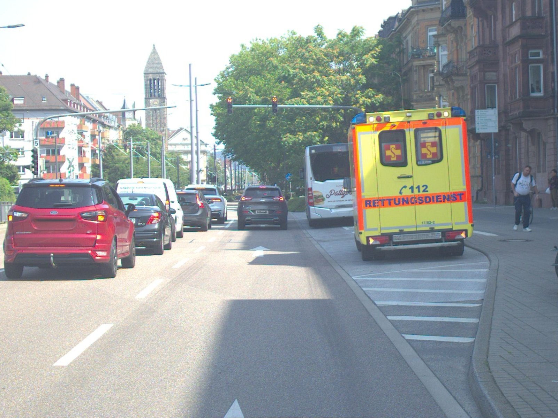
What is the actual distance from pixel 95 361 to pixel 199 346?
1319 mm

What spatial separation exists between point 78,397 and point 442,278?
32.7 ft

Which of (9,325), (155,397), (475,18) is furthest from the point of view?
(475,18)

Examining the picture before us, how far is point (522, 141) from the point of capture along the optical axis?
63.5 metres

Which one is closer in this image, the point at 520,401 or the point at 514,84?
the point at 520,401

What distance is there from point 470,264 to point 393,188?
2.15 meters

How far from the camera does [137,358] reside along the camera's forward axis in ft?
34.8

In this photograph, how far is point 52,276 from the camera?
19523 millimetres

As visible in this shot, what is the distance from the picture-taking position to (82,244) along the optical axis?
1867cm

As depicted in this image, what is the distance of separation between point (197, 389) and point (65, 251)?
9.99 meters

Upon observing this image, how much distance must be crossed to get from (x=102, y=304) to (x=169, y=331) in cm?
304

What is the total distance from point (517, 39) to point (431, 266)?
148ft

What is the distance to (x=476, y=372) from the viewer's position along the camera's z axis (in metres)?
9.59

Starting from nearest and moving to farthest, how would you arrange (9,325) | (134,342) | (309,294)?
(134,342) < (9,325) < (309,294)

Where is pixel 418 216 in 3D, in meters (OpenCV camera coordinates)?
(2.54, 0.13, 21.77)

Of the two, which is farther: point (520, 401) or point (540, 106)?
point (540, 106)

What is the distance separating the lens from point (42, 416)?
784cm

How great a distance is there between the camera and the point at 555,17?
53743 millimetres

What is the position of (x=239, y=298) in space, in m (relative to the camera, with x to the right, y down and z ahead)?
(-0.53, 1.18, 15.93)

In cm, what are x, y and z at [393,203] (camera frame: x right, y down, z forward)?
(207, -9, 2166)

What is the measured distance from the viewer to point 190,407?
830 centimetres

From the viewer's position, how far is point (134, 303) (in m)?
15.3

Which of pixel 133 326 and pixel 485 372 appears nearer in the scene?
pixel 485 372
